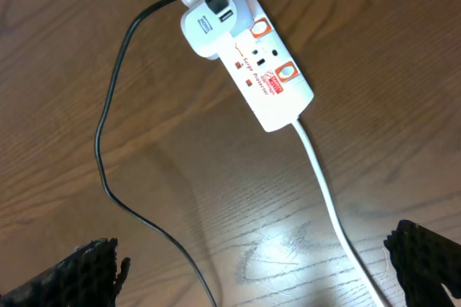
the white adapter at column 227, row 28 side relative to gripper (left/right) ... left
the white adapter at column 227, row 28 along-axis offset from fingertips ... 21 centimetres
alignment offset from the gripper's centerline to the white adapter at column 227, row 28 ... 2 centimetres to the left and 7 centimetres up
